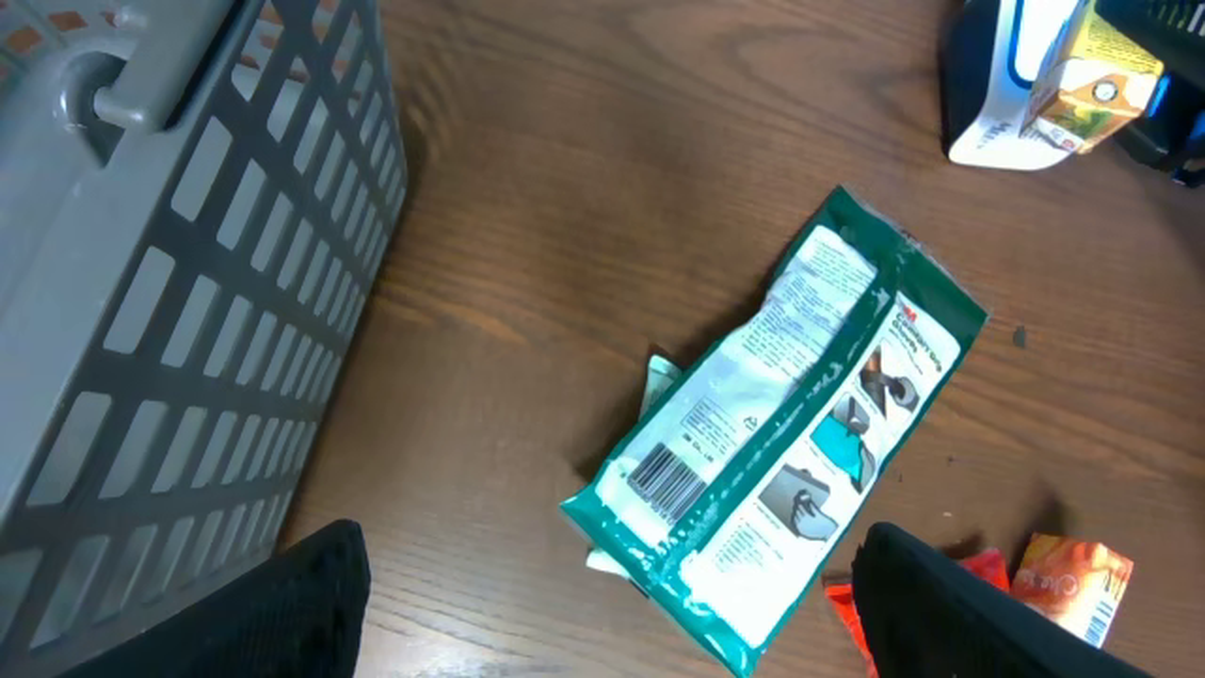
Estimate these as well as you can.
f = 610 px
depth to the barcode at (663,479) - 34 cm
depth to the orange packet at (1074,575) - 35 cm
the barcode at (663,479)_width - 4 cm
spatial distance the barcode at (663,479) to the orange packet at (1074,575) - 24 cm
